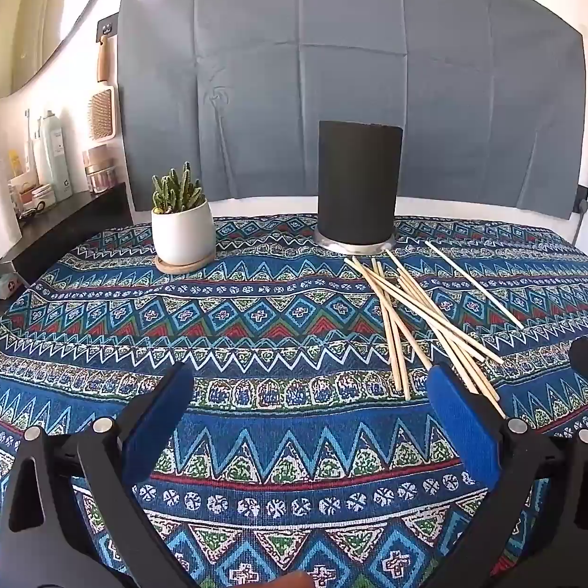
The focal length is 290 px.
the tall black cylindrical holder physical width - 0.099 m.
the patterned cloth or the potted cactus farther away - The potted cactus.
